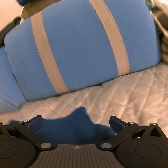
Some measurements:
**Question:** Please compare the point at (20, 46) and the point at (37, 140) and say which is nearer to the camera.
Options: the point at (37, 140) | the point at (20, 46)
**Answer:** the point at (37, 140)

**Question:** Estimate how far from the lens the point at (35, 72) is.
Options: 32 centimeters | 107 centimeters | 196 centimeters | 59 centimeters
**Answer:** 32 centimeters

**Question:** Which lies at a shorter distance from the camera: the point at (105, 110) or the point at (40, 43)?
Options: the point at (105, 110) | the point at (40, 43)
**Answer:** the point at (105, 110)

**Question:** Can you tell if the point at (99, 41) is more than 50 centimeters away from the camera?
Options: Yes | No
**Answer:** No

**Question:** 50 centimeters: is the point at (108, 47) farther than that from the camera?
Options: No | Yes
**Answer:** No

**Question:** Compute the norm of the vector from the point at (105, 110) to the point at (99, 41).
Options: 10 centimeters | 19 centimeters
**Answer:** 19 centimeters

